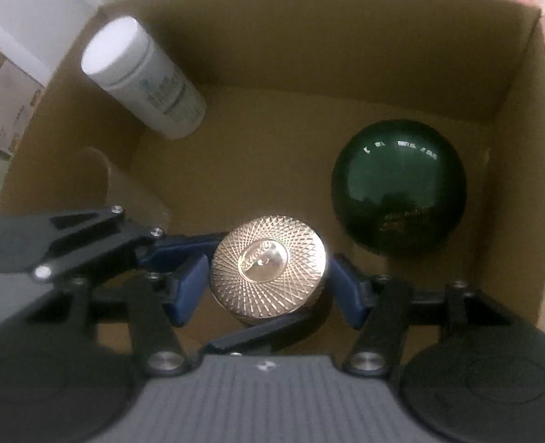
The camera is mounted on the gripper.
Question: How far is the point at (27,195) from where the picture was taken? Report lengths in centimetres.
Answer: That's 21cm.

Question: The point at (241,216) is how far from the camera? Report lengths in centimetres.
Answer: The point at (241,216) sits about 27cm away.

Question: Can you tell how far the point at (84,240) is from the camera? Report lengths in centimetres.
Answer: It's roughly 17cm from the lens.

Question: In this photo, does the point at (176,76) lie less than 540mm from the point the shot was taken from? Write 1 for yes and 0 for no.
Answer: 1

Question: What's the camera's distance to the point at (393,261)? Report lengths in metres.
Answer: The camera is 0.22m from the point at (393,261).

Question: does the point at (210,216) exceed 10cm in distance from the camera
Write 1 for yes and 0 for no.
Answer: 1

